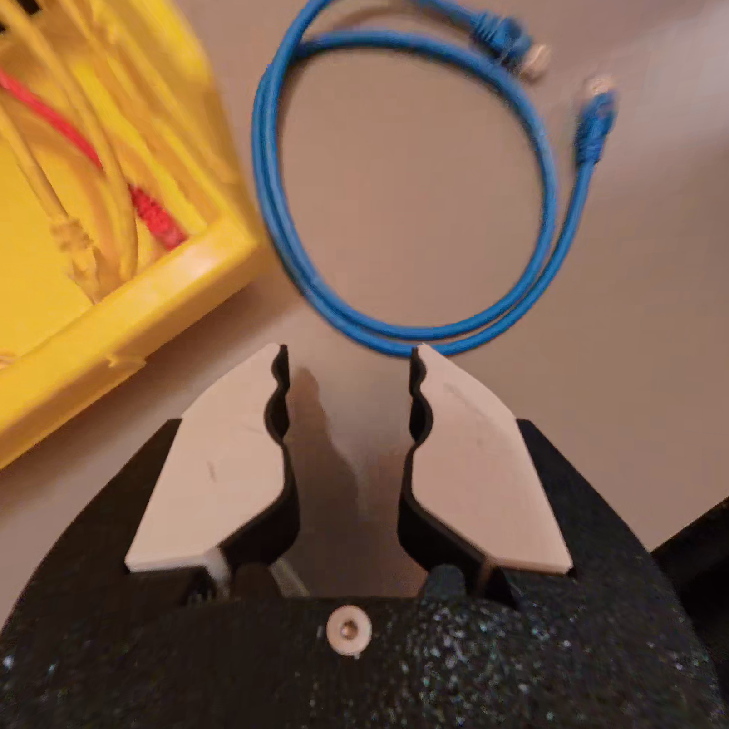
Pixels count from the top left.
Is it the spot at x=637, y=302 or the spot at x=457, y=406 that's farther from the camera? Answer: The spot at x=637, y=302.
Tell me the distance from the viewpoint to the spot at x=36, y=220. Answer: 15.8 cm.
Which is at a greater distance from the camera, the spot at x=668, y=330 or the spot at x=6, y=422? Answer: The spot at x=668, y=330.
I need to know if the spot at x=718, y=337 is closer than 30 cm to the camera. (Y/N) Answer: Y.
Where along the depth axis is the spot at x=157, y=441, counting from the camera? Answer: 8.2 cm.
